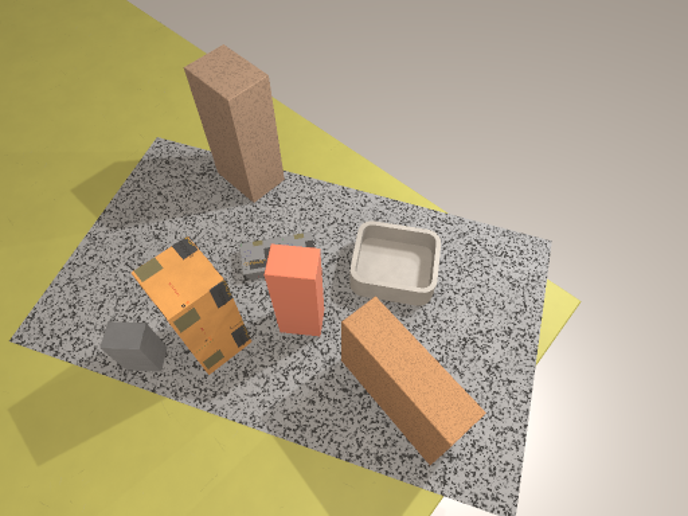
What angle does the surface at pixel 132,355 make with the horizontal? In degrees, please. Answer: Approx. 89°.
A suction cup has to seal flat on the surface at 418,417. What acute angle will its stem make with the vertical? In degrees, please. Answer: Approx. 89°.
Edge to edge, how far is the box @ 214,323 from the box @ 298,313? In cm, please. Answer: Approx. 4.0cm.
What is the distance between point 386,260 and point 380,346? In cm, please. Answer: Approx. 22.1cm.
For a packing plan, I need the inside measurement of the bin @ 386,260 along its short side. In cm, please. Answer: Approx. 9.0cm.
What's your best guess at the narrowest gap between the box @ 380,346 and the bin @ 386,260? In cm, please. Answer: Approx. 6.1cm.
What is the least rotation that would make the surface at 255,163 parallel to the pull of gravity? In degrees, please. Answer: Approx. 0°.
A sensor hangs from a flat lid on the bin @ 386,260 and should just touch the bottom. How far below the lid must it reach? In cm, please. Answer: Approx. 3.5cm.
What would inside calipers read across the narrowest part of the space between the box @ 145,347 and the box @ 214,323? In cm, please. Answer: Approx. 2.0cm.
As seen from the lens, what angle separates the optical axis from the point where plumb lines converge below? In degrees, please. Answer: Approx. 31°.
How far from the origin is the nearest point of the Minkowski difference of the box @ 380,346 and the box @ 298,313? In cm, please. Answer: Approx. 4.4cm.
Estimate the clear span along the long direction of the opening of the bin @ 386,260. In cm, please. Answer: Approx. 10.6cm.
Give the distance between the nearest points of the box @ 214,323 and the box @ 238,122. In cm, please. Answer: Approx. 18.3cm.
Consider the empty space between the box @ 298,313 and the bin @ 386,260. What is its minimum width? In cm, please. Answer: Approx. 5.0cm.
